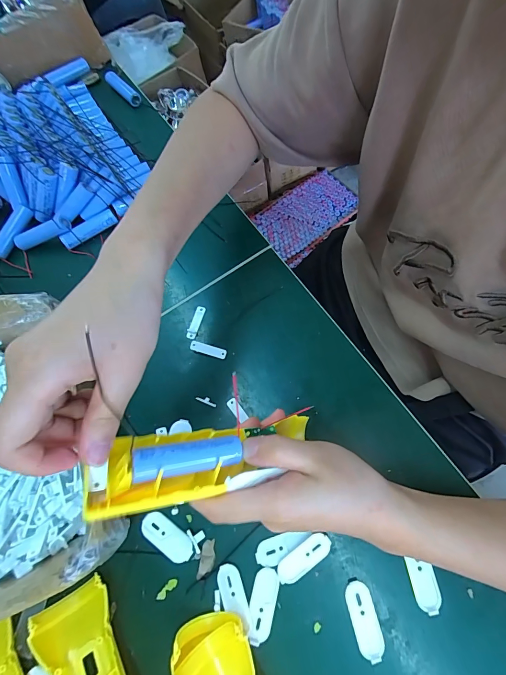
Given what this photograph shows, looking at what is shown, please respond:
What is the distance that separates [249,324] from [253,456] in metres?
0.163

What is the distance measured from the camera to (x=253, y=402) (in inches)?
13.06

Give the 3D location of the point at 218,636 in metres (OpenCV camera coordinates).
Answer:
(-0.023, 0.222, 0.268)

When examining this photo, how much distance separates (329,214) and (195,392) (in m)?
1.005

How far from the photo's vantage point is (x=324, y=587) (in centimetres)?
28.4

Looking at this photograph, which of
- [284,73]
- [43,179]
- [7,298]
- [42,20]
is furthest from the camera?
[42,20]

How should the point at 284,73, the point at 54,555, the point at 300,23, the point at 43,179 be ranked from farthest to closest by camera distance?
the point at 43,179, the point at 54,555, the point at 284,73, the point at 300,23

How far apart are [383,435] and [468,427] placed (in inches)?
5.83

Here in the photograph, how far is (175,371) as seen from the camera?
1.124 feet

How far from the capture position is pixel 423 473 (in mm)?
291

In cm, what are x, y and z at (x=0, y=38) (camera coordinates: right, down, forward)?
(-31.1, -37.4, 40.9)

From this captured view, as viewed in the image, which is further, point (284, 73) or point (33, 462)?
point (284, 73)

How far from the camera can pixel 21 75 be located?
45.5 centimetres

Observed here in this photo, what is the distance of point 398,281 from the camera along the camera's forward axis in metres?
0.319

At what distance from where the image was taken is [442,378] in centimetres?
36.2

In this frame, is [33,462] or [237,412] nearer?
[33,462]

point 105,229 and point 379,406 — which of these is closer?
point 379,406

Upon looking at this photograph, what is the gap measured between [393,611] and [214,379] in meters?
0.242

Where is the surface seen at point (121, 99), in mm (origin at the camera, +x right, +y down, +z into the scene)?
(-179, -333, 450)

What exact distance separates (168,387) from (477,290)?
0.930 feet

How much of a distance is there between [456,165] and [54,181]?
0.394 meters

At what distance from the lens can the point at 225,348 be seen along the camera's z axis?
0.348 m

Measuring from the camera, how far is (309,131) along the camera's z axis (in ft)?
0.856
